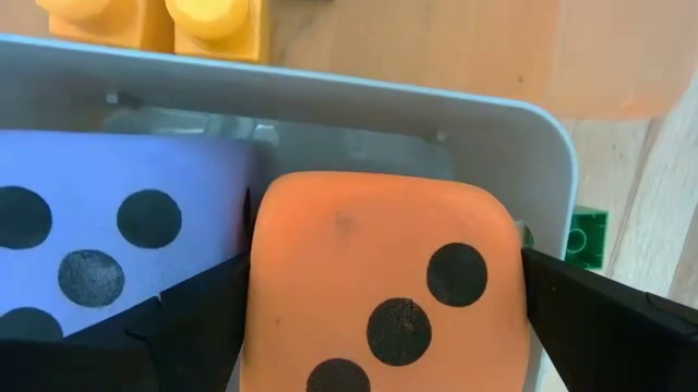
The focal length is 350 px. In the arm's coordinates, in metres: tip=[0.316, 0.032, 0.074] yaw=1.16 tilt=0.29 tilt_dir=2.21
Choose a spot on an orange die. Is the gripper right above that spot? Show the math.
Orange die: pixel (382, 289)
Spot straight below the gripper: (384, 260)
Offset right in the picture ≈ -0.006 m
Offset up in the picture ≈ -0.002 m
Picture right, in the arm's axes = (cos(yaw), sin(yaw)) = (cos(1.16), sin(1.16)) = (0.399, 0.917)
Picture up, in the arm's axes = (-sin(yaw), cos(yaw)) = (-0.917, 0.399)
Move = offset right × picture right + offset up × picture up = -0.006 × (0.399, 0.917) + (-0.002) × (-0.917, 0.399) = (-0.001, -0.006) m
Goal = tip + move = (0.316, 0.032) + (-0.001, -0.006) = (0.315, 0.026) m
Distance to move = √((-0.001)² + (-0.006)²) = 0.006 m
Lined up (within 0.02 m)? 0.006 < 0.02, so yes
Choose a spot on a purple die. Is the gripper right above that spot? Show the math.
Purple die: pixel (109, 252)
Spot straight below the gripper: (384, 260)
Offset right in the picture ≈ -0.079 m
Offset up in the picture ≈ 0.005 m
Picture right, in the arm's axes = (cos(yaw), sin(yaw)) = (cos(1.16), sin(1.16)) = (0.399, 0.917)
Picture up, in the arm's axes = (-sin(yaw), cos(yaw)) = (-0.917, 0.399)
Move = offset right × picture right + offset up × picture up = -0.079 × (0.399, 0.917) + 0.005 × (-0.917, 0.399) = (-0.036, -0.070) m
Goal = tip + move = (0.316, 0.032) + (-0.036, -0.070) = (0.280, -0.038) m
Distance to move = √((-0.036)² + (-0.070)²) = 0.079 m
Lined up (within 0.02 m)? 0.079 ≥ 0.02, so no
